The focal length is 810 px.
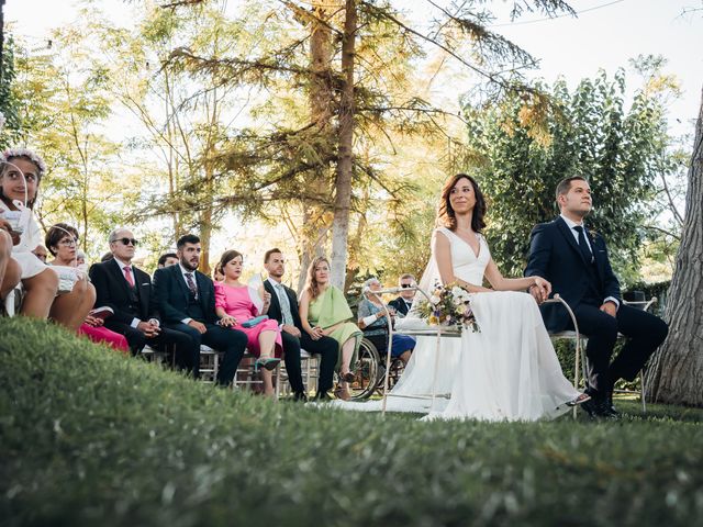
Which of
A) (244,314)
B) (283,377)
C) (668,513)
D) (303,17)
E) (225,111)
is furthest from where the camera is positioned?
(225,111)

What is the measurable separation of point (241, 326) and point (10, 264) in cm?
338

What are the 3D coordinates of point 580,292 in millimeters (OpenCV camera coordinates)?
(1892, 240, 6664)

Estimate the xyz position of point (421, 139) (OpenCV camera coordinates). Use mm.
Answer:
(1100, -1949, 12719)

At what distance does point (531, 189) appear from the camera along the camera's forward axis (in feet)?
51.9

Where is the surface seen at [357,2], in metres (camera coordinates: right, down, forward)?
(0.09, -3.88, 12.00)

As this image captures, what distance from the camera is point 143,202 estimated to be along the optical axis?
40.8ft

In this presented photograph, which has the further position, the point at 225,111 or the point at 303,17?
the point at 225,111

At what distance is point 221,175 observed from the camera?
1230cm

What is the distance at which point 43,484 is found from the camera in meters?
2.46

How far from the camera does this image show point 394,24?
488 inches

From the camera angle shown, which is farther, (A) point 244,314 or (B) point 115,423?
(A) point 244,314

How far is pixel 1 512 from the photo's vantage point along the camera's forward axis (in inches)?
87.6

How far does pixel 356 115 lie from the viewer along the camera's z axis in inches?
480

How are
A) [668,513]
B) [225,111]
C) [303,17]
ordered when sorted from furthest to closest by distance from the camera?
[225,111], [303,17], [668,513]

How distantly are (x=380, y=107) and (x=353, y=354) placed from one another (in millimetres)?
4354

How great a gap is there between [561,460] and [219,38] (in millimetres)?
19699

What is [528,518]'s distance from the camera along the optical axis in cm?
209

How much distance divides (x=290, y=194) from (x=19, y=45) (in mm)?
11888

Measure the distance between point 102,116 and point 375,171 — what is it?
11.3 metres

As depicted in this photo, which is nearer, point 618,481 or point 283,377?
point 618,481

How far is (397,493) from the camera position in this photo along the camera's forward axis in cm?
232

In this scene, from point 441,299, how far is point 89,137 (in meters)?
17.5
